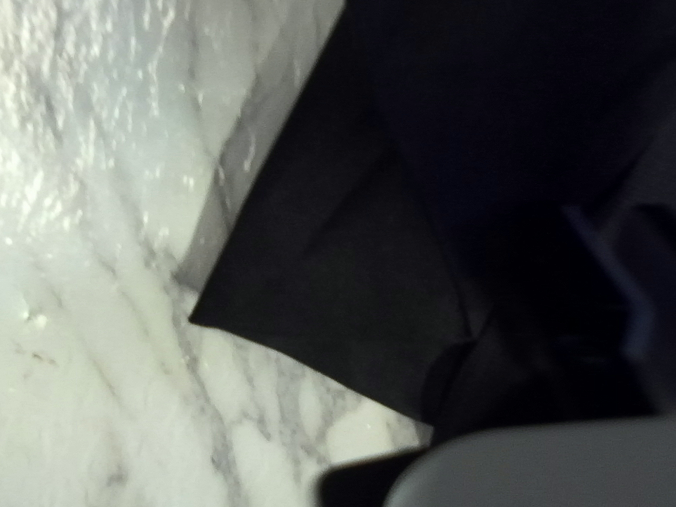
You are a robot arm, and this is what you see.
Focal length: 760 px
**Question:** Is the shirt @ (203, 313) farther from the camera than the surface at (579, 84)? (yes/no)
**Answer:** Yes.

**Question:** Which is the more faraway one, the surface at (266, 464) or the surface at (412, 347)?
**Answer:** The surface at (266, 464).

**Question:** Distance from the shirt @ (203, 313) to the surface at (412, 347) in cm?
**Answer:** ~5.0 centimeters.

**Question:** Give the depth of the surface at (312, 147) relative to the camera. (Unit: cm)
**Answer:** ~15.4 centimeters.

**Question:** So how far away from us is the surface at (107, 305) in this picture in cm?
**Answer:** ~17.5 centimeters.

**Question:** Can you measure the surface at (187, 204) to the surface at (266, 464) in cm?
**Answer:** ~8.7 centimeters.

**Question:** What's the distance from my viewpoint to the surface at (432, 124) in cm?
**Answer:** ~14.4 centimeters.

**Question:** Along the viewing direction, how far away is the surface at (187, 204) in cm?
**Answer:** ~16.2 centimeters.

